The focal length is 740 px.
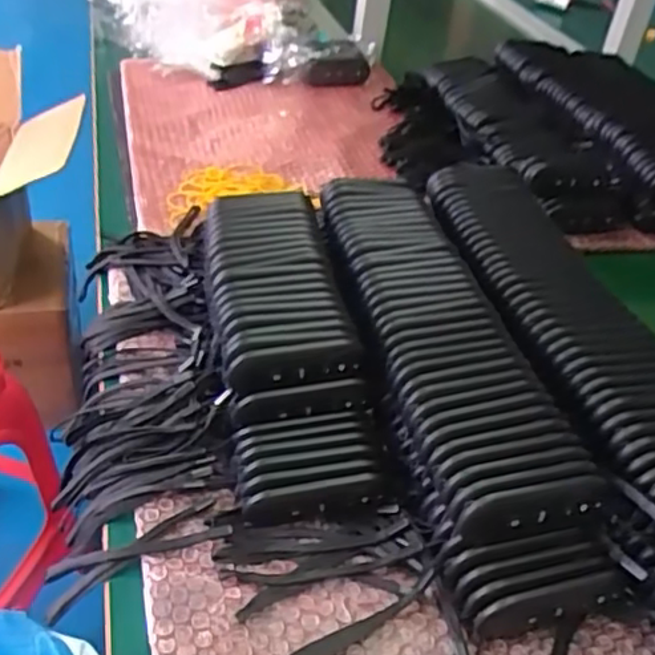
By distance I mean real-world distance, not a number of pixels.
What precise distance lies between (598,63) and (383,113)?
1.194 feet

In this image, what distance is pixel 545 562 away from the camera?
43.2 cm

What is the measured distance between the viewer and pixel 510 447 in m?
0.451

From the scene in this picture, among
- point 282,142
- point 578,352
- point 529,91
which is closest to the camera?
point 578,352

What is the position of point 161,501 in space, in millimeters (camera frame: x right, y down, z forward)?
(-110, 115, 482)

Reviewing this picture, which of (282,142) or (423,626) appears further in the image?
(282,142)

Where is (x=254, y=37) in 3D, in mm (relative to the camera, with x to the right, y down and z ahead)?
(-106, -415, 1097)

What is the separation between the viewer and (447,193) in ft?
2.364

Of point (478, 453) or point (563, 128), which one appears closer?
point (478, 453)

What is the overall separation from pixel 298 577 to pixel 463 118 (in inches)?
29.42

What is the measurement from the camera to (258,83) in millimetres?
1090

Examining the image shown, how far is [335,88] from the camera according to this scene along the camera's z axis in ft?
3.603

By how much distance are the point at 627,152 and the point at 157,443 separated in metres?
0.671

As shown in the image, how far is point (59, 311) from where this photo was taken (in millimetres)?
1333

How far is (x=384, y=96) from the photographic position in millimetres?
1065

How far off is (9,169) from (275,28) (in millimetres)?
608

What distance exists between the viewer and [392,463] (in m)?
0.501

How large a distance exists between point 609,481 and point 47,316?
3.675 ft

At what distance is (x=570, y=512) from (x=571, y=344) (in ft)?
0.505

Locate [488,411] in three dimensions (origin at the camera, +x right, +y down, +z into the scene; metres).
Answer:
(0.101, 0.053, 0.473)

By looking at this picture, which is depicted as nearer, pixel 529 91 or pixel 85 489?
pixel 85 489

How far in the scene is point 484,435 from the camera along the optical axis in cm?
45.8

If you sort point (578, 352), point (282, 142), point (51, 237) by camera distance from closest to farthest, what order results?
1. point (578, 352)
2. point (282, 142)
3. point (51, 237)
